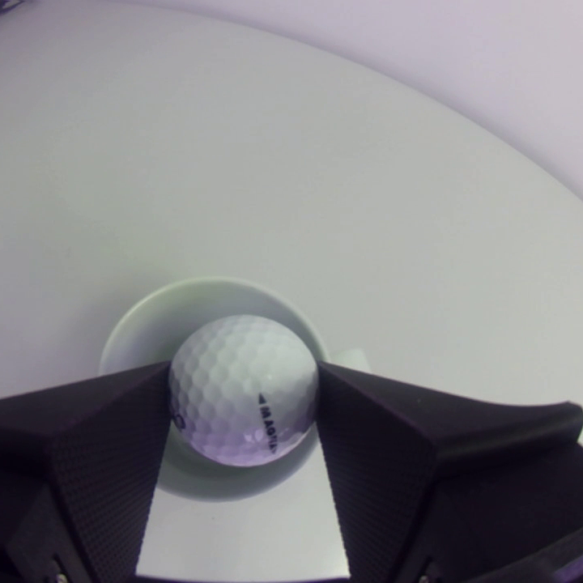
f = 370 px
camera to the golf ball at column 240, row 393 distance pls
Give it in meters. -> 0.112
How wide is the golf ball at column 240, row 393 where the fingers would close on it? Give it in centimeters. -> 5.0
